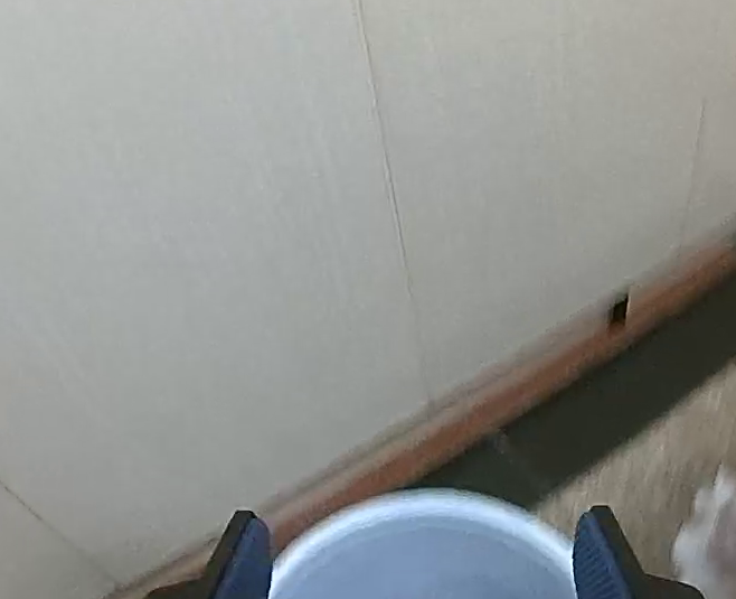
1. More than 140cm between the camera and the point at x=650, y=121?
no
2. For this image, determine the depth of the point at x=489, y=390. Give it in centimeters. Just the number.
76.2
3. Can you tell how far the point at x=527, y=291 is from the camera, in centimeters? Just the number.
68.6
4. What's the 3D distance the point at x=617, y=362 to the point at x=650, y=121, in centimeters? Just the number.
32.6
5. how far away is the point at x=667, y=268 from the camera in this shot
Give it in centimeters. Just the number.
83.1
